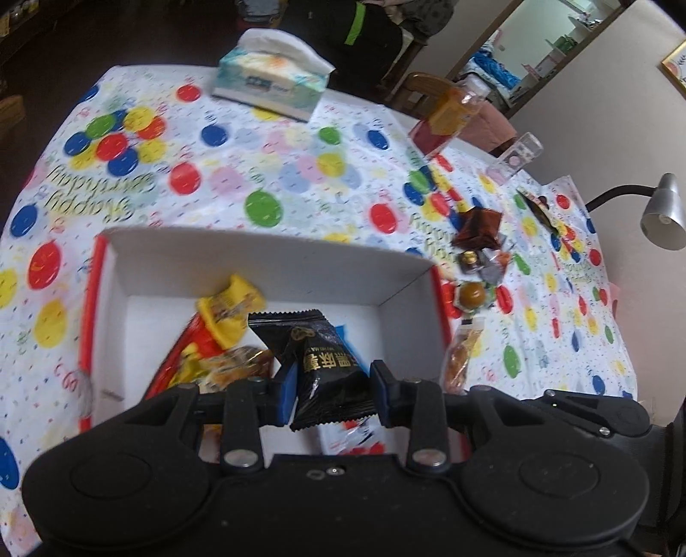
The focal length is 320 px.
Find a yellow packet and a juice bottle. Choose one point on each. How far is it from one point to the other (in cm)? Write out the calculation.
Yellow packet: pixel (225, 312), depth ≈ 25.5 cm
Juice bottle: pixel (465, 97), depth ≈ 41.2 cm
Difference across the image ≈ 44.3 cm
Depth difference = 41.2 - 25.5 = 15.7 cm
Distance = sqrt(difference across the image^2 + depth difference^2) = sqrt(44.3^2 + 15.7^2) = 47.0 cm
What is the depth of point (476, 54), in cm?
266.7
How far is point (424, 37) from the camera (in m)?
1.463
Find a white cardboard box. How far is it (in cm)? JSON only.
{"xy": [148, 275], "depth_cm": 22.7}
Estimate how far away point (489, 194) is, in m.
0.593
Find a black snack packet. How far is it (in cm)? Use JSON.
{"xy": [334, 389], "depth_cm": 13.5}
